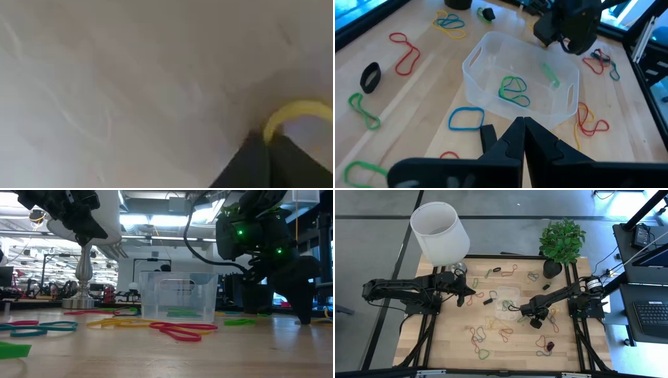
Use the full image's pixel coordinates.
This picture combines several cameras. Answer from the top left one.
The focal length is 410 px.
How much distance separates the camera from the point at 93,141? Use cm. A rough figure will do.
10 cm
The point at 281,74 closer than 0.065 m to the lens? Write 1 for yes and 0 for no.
0
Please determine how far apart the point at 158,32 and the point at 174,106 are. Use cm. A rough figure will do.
2 cm
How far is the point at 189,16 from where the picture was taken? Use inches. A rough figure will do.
3 in
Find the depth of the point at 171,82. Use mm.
92 mm
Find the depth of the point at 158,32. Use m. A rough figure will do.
0.08 m
